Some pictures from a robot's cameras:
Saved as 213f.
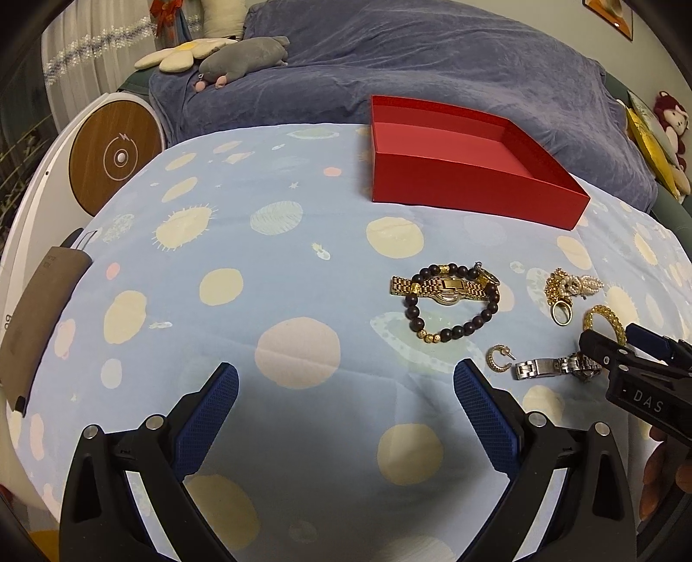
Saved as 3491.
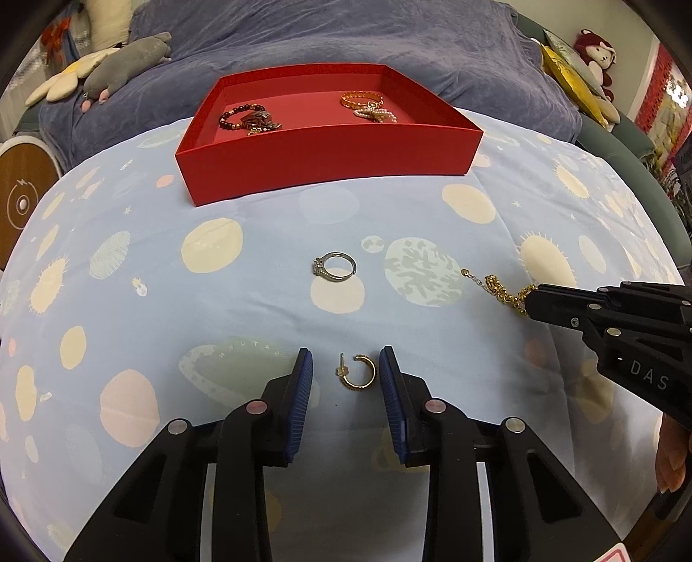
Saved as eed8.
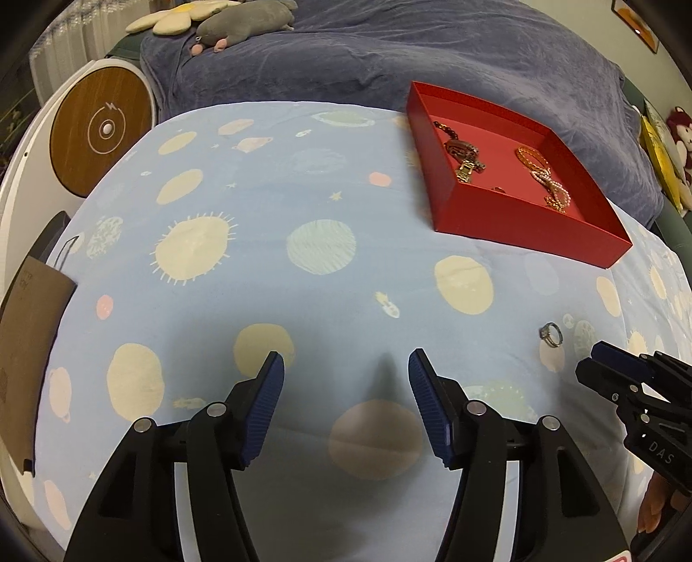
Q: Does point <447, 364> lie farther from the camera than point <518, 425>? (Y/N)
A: Y
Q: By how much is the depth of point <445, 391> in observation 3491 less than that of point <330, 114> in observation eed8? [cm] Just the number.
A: 15.8
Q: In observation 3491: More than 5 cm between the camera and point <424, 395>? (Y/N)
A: Y
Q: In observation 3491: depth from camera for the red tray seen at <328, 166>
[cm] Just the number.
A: 18.1
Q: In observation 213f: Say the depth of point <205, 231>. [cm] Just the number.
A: 21.1
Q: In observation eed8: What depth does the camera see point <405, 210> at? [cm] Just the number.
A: 20.0
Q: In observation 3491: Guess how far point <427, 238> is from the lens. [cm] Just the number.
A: 17.1
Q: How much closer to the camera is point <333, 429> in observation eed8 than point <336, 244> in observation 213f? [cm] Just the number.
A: 7.6
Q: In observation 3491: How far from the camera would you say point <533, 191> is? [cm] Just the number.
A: 22.2
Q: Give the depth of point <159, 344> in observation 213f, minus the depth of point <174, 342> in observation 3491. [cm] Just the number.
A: 2.2
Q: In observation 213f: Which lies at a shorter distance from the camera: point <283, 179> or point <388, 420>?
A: point <388, 420>
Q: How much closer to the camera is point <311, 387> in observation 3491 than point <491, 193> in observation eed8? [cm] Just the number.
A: 3.3
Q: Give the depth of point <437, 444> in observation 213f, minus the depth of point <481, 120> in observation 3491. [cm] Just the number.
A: -18.7
